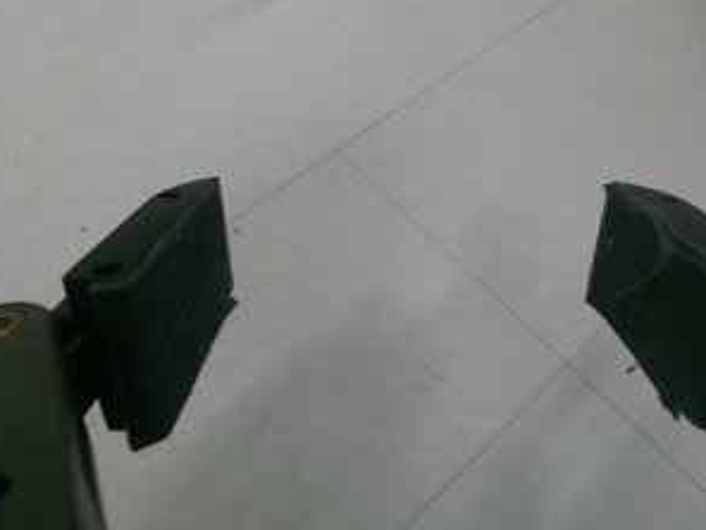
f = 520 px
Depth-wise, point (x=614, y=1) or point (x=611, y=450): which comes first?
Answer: point (x=611, y=450)
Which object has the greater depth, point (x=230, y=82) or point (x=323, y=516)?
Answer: point (x=230, y=82)
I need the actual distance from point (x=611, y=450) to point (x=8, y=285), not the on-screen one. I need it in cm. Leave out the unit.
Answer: 16.2
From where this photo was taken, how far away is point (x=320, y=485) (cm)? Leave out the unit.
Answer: 11.7
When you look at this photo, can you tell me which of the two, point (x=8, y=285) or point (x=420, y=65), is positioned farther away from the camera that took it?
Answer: point (x=420, y=65)
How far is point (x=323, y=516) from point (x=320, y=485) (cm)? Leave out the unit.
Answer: 0.6
